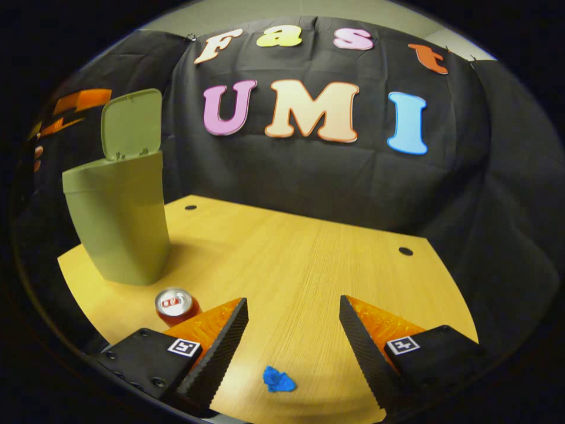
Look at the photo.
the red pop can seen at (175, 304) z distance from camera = 0.182 meters.
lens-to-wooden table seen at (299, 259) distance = 0.449 meters.
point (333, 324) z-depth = 0.260 meters.
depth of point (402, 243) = 0.567 meters.
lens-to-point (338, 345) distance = 0.215 meters.
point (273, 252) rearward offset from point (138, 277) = 0.183 meters.
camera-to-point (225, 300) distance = 0.301 meters.
